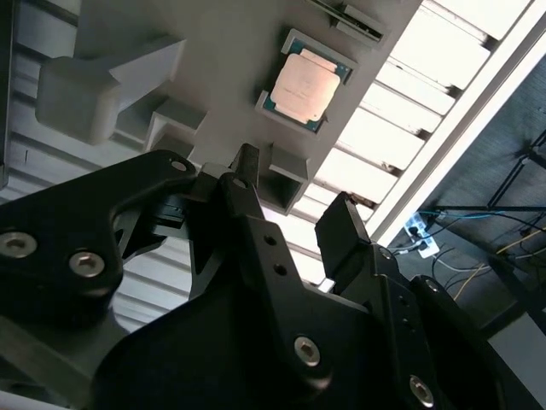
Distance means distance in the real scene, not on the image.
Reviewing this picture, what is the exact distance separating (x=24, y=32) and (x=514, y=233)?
62.34 inches

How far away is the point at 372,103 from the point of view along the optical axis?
27.7 centimetres

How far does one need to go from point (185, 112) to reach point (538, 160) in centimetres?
129.7

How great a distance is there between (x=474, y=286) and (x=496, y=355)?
1650 mm

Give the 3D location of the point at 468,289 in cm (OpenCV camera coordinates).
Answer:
(87.3, 38.0, 148.3)

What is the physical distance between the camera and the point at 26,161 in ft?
1.02

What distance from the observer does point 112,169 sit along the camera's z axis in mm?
91

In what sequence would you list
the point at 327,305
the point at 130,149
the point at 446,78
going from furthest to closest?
1. the point at 130,149
2. the point at 446,78
3. the point at 327,305

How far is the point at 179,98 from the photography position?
10.71 inches

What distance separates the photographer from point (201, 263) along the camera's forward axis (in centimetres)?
10.6

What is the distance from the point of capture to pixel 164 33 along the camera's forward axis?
0.815 feet

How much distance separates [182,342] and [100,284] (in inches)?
0.72

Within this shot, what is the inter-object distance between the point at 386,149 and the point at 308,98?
3.55 inches

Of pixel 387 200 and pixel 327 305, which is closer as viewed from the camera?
pixel 327 305

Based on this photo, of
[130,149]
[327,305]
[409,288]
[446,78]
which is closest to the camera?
[327,305]

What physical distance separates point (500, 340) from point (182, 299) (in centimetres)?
173.6

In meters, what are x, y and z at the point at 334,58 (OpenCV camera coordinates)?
(0.046, -0.104, 0.242)

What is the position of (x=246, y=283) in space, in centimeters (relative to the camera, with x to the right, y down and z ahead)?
(-0.6, 1.9, 7.8)

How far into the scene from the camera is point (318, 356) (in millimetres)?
63

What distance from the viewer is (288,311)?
0.225ft

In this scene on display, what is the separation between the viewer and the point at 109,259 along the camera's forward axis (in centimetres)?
6.6

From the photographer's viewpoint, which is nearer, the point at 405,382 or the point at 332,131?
the point at 405,382

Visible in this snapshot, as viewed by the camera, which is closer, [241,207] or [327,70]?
[241,207]
